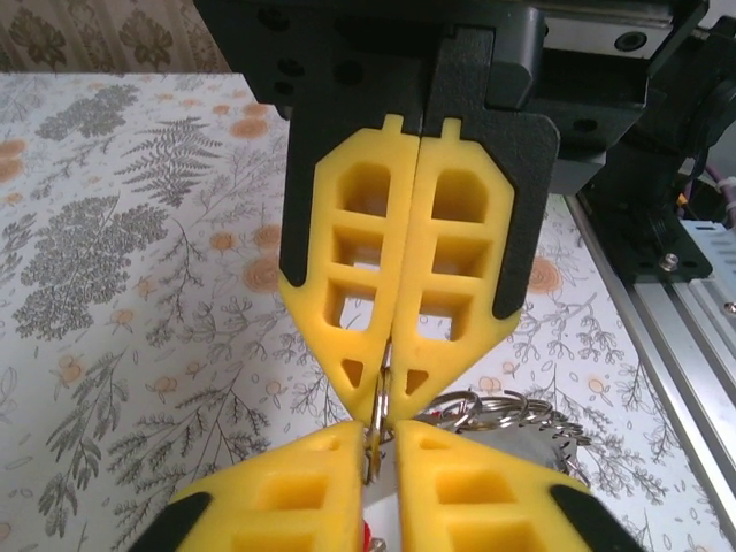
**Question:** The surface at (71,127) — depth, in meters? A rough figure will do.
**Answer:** ~0.48m.

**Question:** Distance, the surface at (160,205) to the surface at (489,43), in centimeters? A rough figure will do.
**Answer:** ~37cm.

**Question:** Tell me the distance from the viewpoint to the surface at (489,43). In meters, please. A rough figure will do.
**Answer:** ~0.08m.

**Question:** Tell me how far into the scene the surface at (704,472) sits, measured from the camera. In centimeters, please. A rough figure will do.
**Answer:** ~25cm.

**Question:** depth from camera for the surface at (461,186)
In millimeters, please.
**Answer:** ~93mm.

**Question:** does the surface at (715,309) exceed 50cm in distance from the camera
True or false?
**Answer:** False.

